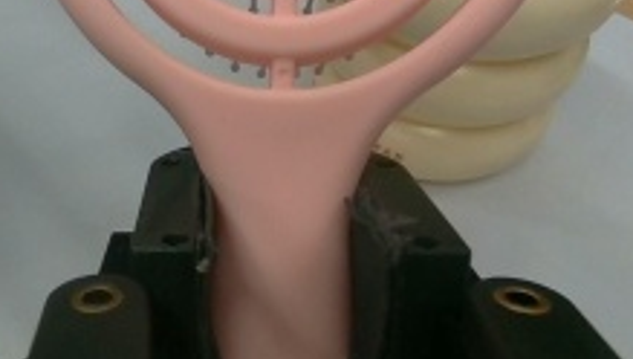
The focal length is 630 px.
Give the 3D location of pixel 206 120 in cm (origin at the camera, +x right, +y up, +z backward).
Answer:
(-1.3, 0.7, -7.2)

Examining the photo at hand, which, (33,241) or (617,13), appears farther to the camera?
(617,13)

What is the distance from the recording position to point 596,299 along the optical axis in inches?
9.74

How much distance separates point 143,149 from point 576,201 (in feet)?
0.593

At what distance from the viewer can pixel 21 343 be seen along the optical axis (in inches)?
8.08

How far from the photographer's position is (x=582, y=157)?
292 millimetres

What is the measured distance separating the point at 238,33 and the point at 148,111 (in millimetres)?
221

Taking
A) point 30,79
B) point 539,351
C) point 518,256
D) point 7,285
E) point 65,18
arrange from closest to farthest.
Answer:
point 539,351 → point 7,285 → point 518,256 → point 30,79 → point 65,18

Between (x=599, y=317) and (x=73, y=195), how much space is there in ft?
0.664

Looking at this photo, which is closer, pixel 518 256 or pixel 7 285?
pixel 7 285

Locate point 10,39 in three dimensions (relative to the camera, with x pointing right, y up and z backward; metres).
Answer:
(-0.157, 0.072, -0.301)

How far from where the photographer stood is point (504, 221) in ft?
0.869

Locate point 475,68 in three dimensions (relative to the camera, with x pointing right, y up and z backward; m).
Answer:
(0.052, 0.038, -0.222)

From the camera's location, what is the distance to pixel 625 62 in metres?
0.338

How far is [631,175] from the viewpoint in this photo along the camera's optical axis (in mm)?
289

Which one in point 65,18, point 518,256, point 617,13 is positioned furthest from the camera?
point 617,13

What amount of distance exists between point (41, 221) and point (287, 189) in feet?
0.636

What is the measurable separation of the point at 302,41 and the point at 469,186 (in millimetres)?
214

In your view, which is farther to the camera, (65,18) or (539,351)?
(65,18)

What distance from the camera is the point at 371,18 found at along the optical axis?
7.2 cm

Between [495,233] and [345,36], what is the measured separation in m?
0.203

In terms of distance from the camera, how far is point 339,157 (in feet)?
0.247

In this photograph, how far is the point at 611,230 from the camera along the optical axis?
0.882ft
